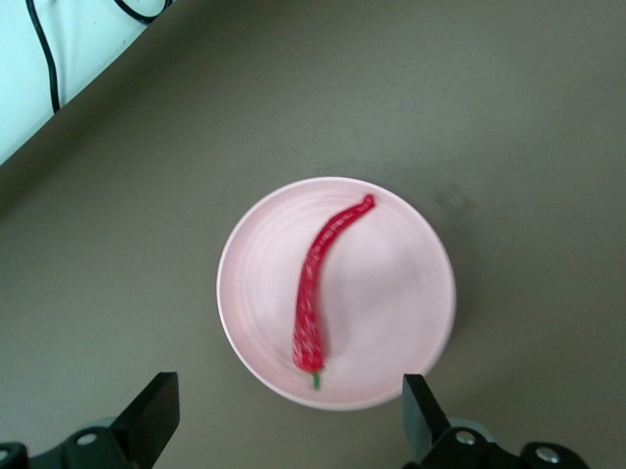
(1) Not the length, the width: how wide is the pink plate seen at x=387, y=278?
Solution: About 19.9 centimeters, judging by the image.
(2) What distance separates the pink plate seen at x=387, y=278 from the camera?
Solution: I'd say 32.7 centimeters.
